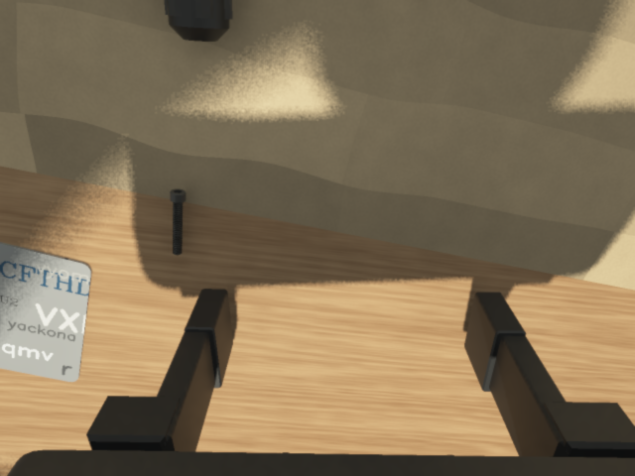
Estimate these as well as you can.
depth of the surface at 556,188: 0.137 m
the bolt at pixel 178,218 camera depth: 0.133 m
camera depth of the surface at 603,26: 0.116 m
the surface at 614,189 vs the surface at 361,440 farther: the surface at 361,440
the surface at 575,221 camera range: 0.142 m
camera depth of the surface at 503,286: 0.153 m
